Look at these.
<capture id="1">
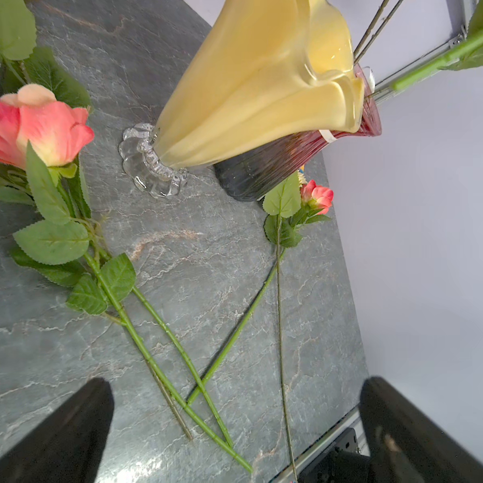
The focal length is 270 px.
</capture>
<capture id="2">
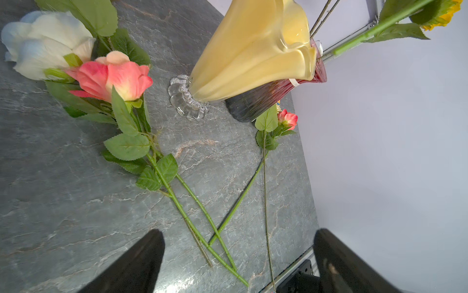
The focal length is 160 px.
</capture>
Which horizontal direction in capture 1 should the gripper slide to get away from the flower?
right
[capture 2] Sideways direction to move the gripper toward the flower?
left
